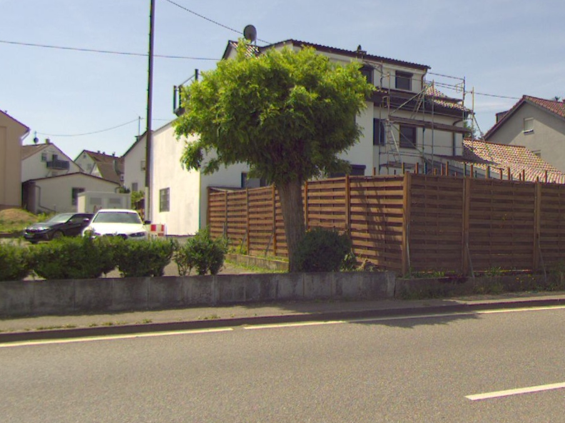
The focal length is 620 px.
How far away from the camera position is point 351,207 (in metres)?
12.5

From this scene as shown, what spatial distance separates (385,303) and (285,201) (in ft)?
9.36

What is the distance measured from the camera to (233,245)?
716 inches

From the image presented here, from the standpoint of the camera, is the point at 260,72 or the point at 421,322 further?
the point at 260,72

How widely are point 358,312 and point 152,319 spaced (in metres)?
2.96

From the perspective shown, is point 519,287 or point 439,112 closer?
point 519,287

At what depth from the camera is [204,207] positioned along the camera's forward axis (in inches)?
835

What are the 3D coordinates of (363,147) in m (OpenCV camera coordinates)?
(3.60, -2.74, 26.97)

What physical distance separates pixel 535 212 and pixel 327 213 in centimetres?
442

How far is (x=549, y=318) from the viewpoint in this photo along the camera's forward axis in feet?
28.3

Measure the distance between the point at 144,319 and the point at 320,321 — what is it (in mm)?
2292

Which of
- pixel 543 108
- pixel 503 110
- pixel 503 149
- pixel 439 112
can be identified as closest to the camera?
pixel 439 112

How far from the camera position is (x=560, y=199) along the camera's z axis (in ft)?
41.3

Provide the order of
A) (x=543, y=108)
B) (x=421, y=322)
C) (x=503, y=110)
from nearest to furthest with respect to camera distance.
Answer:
(x=421, y=322)
(x=543, y=108)
(x=503, y=110)

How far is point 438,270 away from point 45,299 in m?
6.59

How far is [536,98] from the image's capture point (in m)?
40.1

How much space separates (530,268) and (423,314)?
4267 mm

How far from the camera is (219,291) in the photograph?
9.90m

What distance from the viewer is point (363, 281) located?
10638 millimetres

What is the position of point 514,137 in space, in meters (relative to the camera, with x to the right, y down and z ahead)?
(16.57, -5.14, 42.39)

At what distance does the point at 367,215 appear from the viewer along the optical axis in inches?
471

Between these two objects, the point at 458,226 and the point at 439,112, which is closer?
the point at 458,226

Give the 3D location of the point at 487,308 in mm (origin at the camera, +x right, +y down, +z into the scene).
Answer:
(3330, 1509, 9658)
